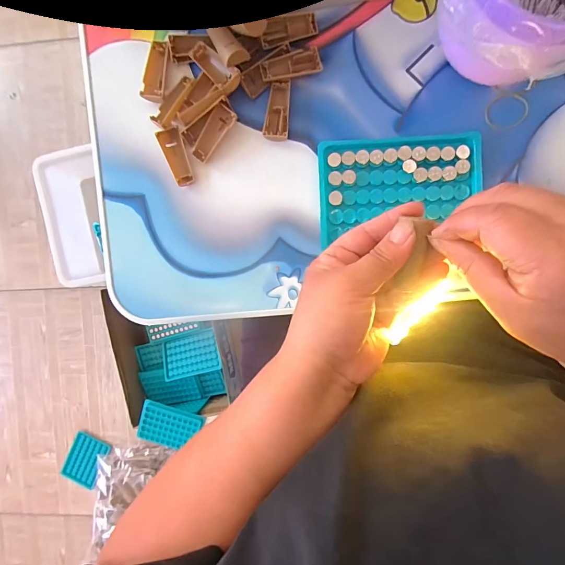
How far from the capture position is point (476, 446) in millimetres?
187

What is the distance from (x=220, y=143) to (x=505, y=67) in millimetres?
217

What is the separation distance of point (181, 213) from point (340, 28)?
20.9 centimetres

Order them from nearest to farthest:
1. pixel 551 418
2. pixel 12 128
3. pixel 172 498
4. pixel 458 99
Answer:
pixel 551 418, pixel 172 498, pixel 458 99, pixel 12 128

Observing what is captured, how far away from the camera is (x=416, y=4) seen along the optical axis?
0.291 meters

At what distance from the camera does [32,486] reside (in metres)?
0.914

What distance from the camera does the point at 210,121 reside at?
11.94 inches

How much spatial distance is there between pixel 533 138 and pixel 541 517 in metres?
0.278

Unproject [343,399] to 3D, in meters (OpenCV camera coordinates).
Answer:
(0.040, 0.076, 0.226)

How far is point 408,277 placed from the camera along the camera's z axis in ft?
0.793

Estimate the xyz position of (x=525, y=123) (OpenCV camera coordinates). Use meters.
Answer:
(0.201, -0.132, 0.289)

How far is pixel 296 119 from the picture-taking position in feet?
0.997

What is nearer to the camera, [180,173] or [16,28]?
[180,173]

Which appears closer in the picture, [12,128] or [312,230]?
[312,230]

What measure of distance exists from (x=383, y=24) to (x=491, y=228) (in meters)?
0.224

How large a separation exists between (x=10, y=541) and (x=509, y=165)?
1.373m

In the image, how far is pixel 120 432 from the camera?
2.962 feet

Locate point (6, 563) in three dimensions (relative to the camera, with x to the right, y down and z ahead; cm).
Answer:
(-74.1, 75.4, 93.7)

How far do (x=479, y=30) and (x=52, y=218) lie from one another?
2.714ft

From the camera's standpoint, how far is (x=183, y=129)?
0.989ft

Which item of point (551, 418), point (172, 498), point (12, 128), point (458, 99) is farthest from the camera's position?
point (12, 128)

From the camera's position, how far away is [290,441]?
0.219 metres

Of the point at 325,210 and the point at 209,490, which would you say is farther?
the point at 325,210
